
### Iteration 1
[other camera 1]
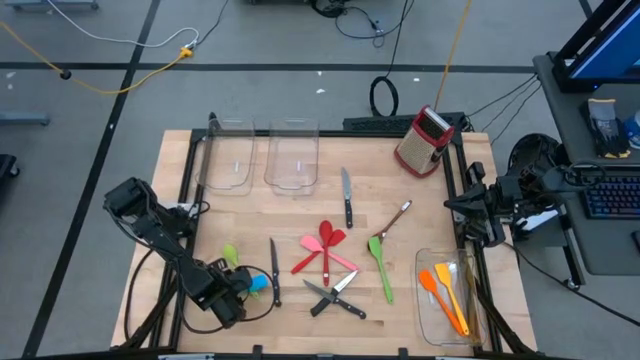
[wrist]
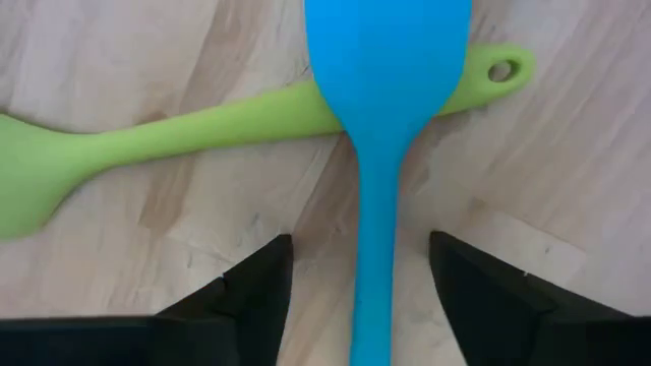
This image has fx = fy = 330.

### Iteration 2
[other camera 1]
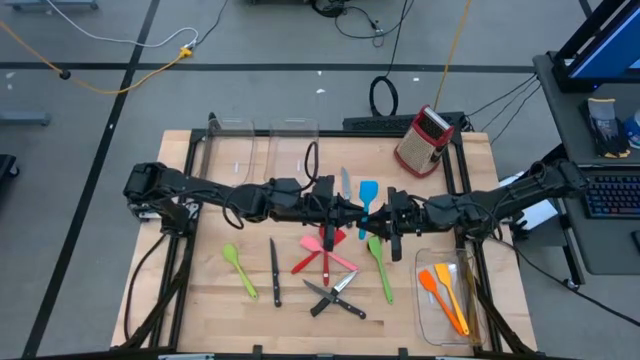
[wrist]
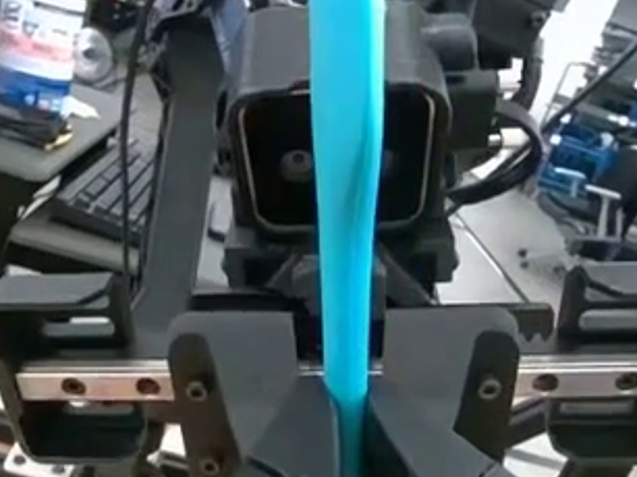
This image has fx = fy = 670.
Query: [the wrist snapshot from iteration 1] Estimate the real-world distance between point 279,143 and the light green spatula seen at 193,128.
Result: About 23 millimetres, straight-line.
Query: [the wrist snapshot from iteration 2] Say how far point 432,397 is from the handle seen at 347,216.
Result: Estimated: 73 millimetres.
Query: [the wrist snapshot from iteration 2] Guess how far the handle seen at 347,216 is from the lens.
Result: 84 millimetres.
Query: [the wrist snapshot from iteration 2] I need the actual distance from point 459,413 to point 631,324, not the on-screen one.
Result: Roughly 58 millimetres in a straight line.
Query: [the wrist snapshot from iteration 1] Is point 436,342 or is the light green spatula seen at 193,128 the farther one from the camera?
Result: Point 436,342 is the more distant one.
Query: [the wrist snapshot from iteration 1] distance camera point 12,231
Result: I'd say 100 millimetres.
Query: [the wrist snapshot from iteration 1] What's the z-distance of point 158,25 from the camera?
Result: The camera is 85 millimetres from point 158,25.
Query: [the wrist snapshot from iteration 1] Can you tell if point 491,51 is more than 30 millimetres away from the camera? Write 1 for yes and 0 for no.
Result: 1
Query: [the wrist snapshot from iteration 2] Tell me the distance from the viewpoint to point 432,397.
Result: Somewhere near 143 millimetres.
